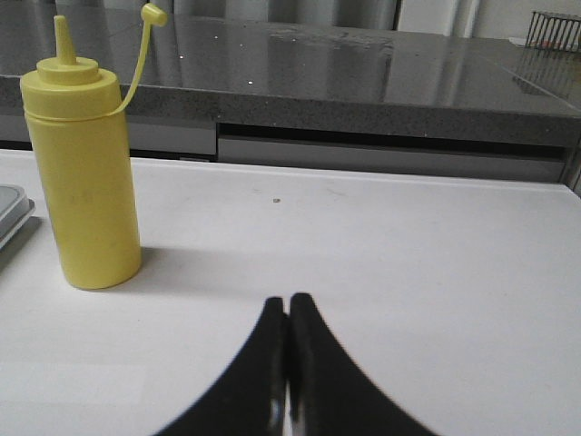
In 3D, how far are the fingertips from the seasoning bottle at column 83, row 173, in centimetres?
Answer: The seasoning bottle at column 83, row 173 is located 24.9 cm from the end effector's fingertips.
